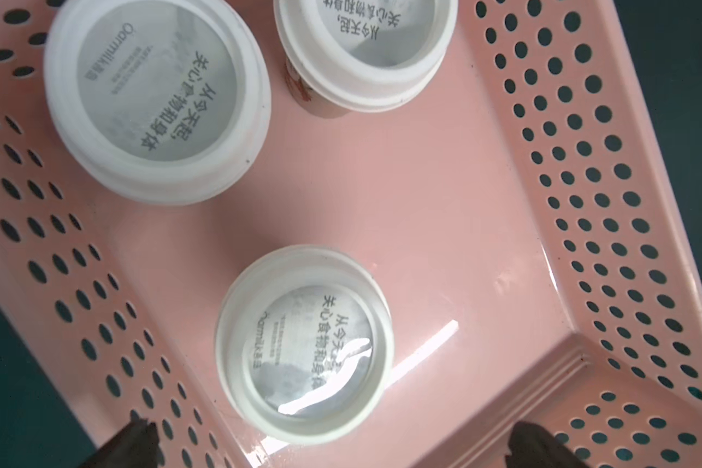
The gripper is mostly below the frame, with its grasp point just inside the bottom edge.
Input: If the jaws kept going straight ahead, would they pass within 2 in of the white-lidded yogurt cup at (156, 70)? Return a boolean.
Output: False
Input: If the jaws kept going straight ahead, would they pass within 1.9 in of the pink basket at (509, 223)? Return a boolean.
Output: False
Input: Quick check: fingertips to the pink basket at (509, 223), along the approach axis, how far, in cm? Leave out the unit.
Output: 15.7
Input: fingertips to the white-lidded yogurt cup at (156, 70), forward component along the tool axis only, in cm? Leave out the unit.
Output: 6.6
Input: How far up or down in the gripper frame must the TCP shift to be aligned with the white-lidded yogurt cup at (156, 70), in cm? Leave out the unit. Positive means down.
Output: -7.9
